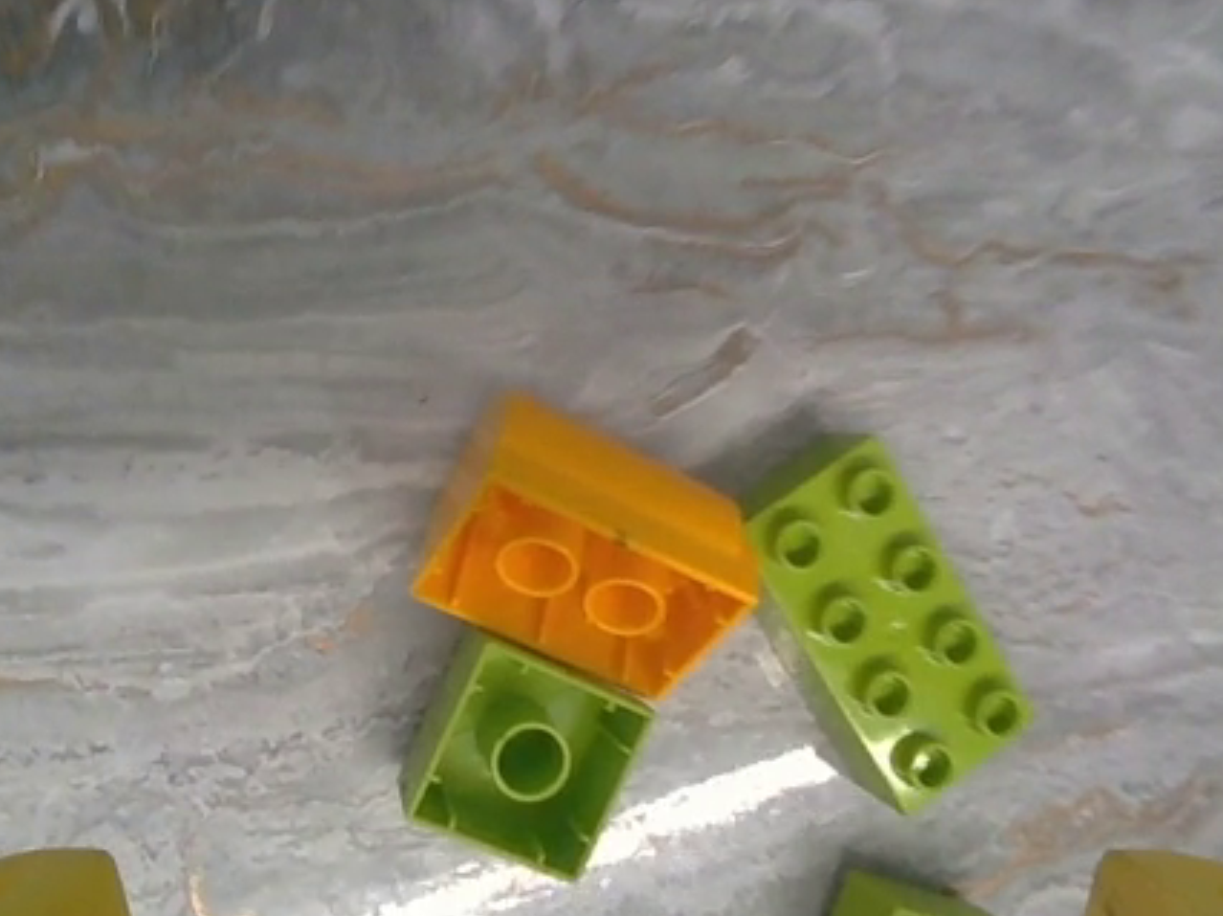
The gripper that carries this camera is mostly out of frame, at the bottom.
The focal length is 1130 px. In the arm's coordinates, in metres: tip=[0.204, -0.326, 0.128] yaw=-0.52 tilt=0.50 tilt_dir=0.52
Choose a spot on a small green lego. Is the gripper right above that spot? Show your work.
Small green lego: at (521, 759)
Where the gripper would land: (451, 697)
Offset right in the image ≈ 0.013 m
Offset up in the image ≈ -0.012 m
Image right, in the arm's axes = (cos(yaw), sin(yaw)) = (cos(-0.52), sin(-0.52)) = (0.868, -0.497)
Image up, in the arm's axes = (-sin(yaw), cos(yaw)) = (0.497, 0.868)
Move = offset right × image right + offset up × image up = 0.013 × (0.868, -0.497) + (-0.012) × (0.497, 0.868) = (0.005, -0.017) m
New position = tip + move = (0.204, -0.326) + (0.005, -0.017) = (0.209, -0.343) m
Distance to move = √(0.005² + (-0.017)²) = 0.018 m
Lined up (within 0.02 m)? 0.018 < 0.02, so yes
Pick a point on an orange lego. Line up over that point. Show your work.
Orange lego: at (569, 544)
Where the gripper would land: (451, 697)
Offset right in the image ≈ 0.018 m
Offset up in the image ≈ 0.025 m
Image right, in the arm's axes = (cos(yaw), sin(yaw)) = (cos(-0.52), sin(-0.52)) = (0.868, -0.497)
Image up, in the arm's axes = (-sin(yaw), cos(yaw)) = (0.497, 0.868)
Move = offset right × image right + offset up × image up = 0.018 × (0.868, -0.497) + 0.025 × (0.497, 0.868) = (0.028, 0.013) m
New position = tip + move = (0.204, -0.326) + (0.028, 0.013) = (0.232, -0.313) m
Distance to move = √(0.028² + 0.013²) = 0.031 m
Lined up to begin with (within 0.02 m)? 0.031 ≥ 0.02, so no
